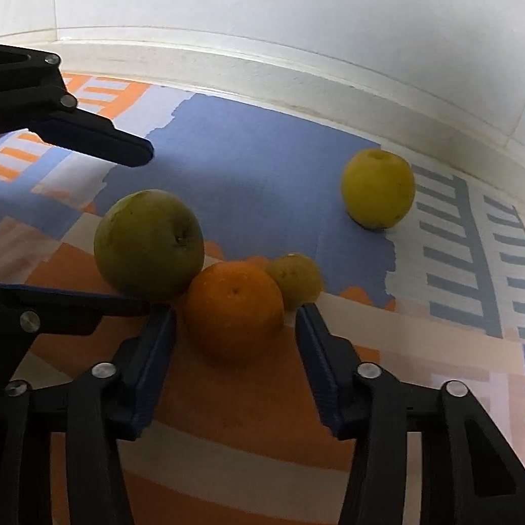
Q: Say the green pear is blown rightward. Does it drift toward the edge or the middle of the image?
A: the middle
Q: If the lemon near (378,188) and the green pear were towed in a line straight toward the camera, would the green pear be in front?
A: yes
Q: Suppose the large orange near (232,307) got nudged directly toward the lemon. Would it move to the left or right in the image?
A: right
Q: If someone at the camera is told to take the rightmost of the two, which do they pick, the large orange near (232,307) or the lemon?
A: the lemon
Q: If a gradient fades the image to black at its top edge, which of the lemon or the large orange near (232,307) would be dimmed more?
A: the lemon
